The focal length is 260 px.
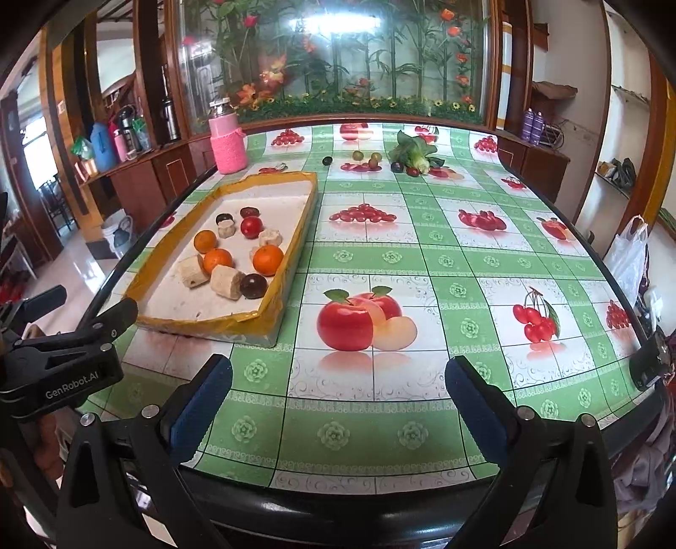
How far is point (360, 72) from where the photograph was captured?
105.5 cm

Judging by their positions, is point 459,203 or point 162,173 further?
point 162,173

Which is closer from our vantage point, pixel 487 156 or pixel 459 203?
pixel 459 203

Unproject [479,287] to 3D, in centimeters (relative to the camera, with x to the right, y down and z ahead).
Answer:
(16.1, 0.7, 26.0)

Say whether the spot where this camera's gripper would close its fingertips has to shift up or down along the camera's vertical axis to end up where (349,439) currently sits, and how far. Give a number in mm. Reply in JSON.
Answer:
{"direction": "down", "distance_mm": 77}

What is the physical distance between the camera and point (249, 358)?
0.211 m

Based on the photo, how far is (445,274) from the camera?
0.278 meters

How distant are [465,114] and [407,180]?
3.904 feet

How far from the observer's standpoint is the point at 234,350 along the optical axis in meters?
0.217

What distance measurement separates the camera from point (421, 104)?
1.151 metres

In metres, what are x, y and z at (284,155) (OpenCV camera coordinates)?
(-0.133, -0.330, 0.612)

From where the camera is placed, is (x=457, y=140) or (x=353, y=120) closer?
(x=457, y=140)

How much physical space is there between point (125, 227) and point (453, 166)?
1.884 meters

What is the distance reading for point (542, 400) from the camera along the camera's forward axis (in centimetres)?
16.0

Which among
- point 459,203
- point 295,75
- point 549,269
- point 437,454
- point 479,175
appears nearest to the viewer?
point 437,454

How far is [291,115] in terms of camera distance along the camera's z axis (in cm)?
118.5

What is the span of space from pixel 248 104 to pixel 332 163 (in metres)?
1.024

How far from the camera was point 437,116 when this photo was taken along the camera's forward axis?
1171mm

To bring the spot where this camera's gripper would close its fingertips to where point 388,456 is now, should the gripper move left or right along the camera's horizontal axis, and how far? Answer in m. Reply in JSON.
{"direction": "right", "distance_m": 0.035}

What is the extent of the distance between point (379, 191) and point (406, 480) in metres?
0.412

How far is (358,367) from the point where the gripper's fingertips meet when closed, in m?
0.084

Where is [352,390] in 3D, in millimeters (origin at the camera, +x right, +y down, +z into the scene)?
(13, 85, 189)

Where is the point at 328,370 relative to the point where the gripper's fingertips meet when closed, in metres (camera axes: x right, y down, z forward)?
(-0.007, 0.036, 0.074)

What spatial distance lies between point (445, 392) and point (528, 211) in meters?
0.429

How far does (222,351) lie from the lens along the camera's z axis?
21.6cm

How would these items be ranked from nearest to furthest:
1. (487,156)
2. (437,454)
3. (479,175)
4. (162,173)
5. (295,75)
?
(437,454) < (479,175) < (487,156) < (295,75) < (162,173)

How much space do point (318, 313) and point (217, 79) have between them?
5.074 ft
